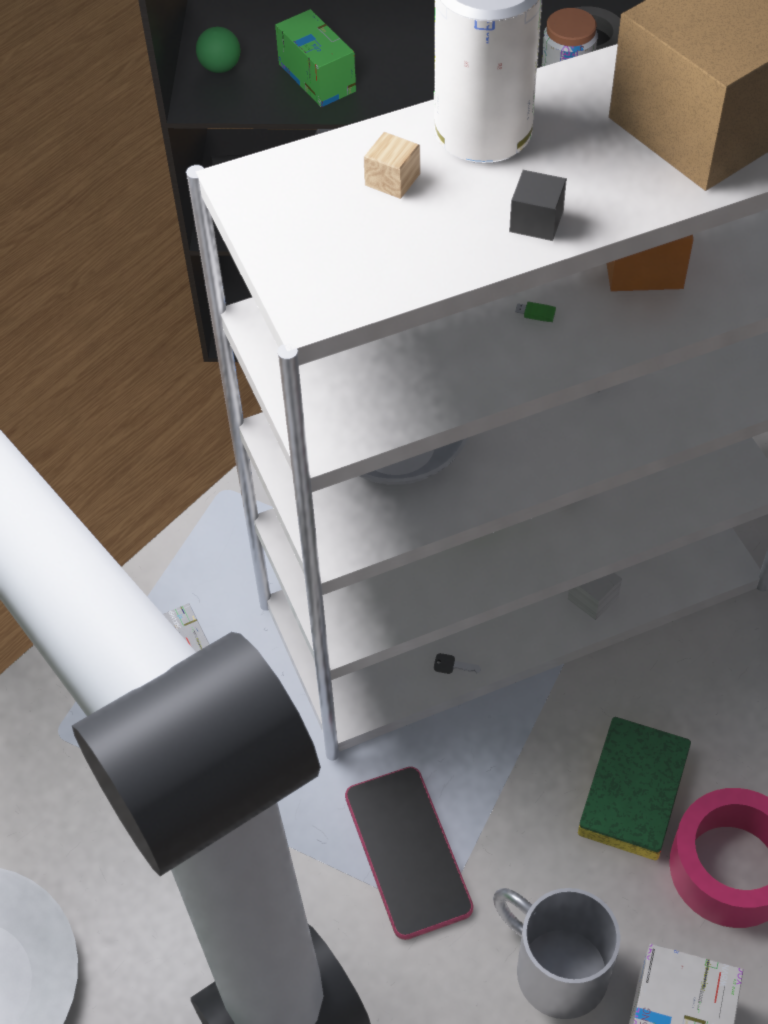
measured depth of the sponge located at (x=634, y=788) - 4.4 ft.
measured depth of the cube located at (x=392, y=165) - 3.2 ft.
measured depth of the surface at (x=551, y=995) - 4.0 ft.
measured depth of the phone located at (x=408, y=853) - 4.4 ft.
measured depth of the plug located at (x=537, y=311) - 3.7 ft.
measured depth of the surface at (x=341, y=116) - 7.5 ft.
nearer item, the surface at (x=118, y=966) vs the surface at (x=184, y=687) - The surface at (x=184, y=687).
camera range to the surface at (x=409, y=770) - 4.5 ft.
